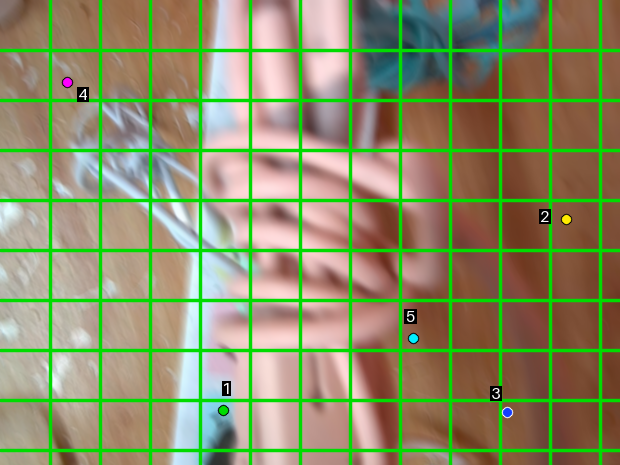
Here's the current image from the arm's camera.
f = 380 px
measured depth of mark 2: 226 millimeters
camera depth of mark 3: 226 millimeters
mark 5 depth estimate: 216 millimeters
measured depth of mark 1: 176 millimeters
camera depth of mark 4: 185 millimeters
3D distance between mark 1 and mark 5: 108 millimeters
